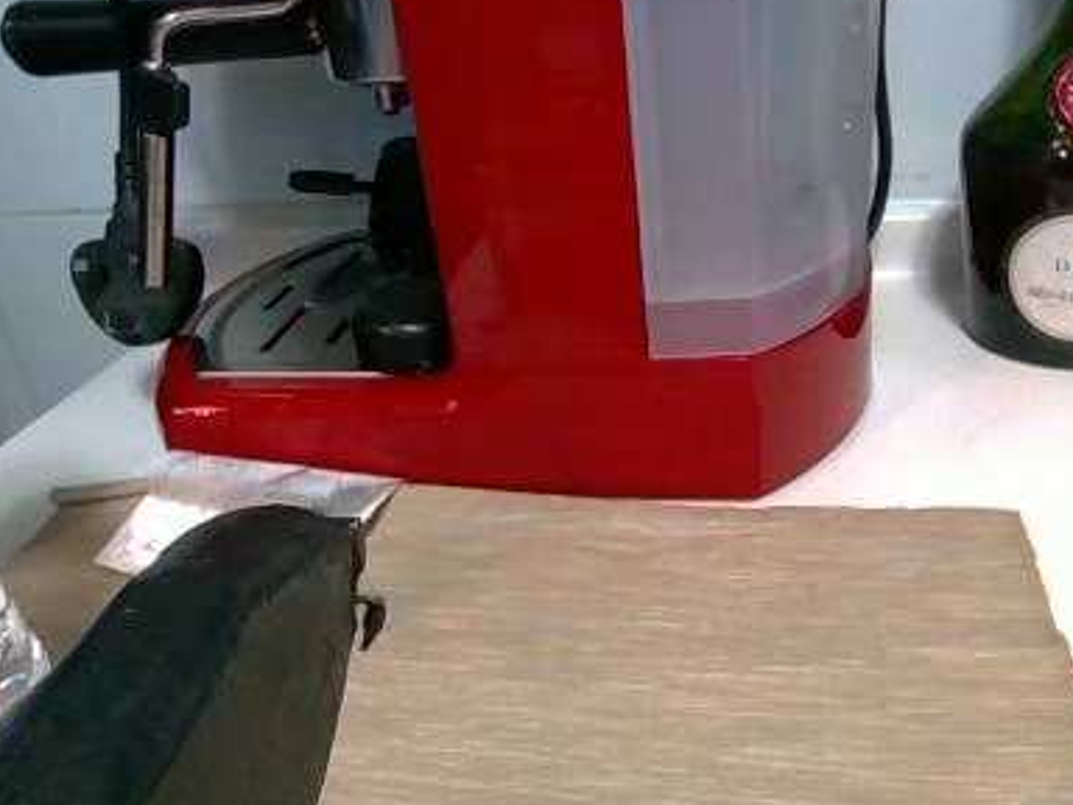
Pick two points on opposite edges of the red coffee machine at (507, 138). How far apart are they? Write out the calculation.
Actual span: about 24.3 cm
Edges: (124, 138), (873, 138)
Span in the image = 873 - 124 = 749 px
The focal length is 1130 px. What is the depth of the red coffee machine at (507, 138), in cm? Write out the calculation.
Distance from the camera = focal length * actual span / span in the image = 1130 * 24.3 / 749 = 36.7 cm
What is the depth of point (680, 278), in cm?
34.5
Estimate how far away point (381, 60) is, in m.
0.39
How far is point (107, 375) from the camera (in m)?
0.49
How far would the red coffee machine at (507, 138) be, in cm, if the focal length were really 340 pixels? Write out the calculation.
Distance from the camera = focal length * actual span / span in the image = 340 * 24.3 / 749 = 11.0 cm
